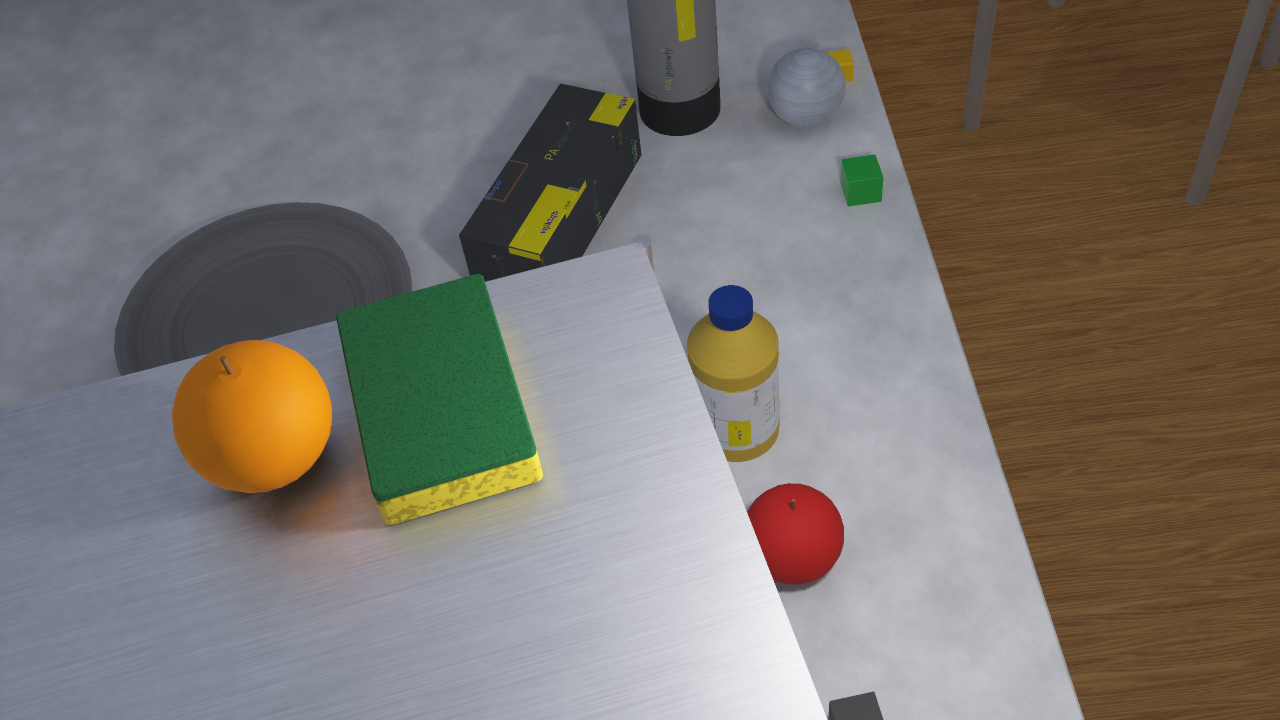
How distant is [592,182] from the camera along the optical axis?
43.66 inches

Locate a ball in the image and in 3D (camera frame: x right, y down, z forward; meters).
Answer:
(806,87), at (0.145, -0.237, 1.156)

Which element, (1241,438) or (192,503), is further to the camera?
(1241,438)

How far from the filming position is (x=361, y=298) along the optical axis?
3.654 feet

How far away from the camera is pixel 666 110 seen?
1194mm

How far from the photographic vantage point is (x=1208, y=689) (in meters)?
1.604

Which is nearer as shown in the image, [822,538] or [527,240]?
[822,538]

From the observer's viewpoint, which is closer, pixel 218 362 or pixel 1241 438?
pixel 218 362

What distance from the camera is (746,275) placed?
1.101 meters

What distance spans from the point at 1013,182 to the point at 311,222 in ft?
4.446

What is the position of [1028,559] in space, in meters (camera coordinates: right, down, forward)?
(0.268, 0.138, 0.914)

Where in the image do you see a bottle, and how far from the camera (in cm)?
[737,373], 90.6 cm

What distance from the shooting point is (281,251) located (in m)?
1.158

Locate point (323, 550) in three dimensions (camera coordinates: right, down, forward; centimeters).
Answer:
(-14.2, 8.6, 59.5)

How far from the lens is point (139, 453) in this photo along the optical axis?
63.9cm

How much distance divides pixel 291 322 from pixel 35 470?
1.564ft

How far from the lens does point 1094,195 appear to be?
83.94 inches

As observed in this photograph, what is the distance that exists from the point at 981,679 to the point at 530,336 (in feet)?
1.331

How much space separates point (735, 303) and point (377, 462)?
0.361 meters
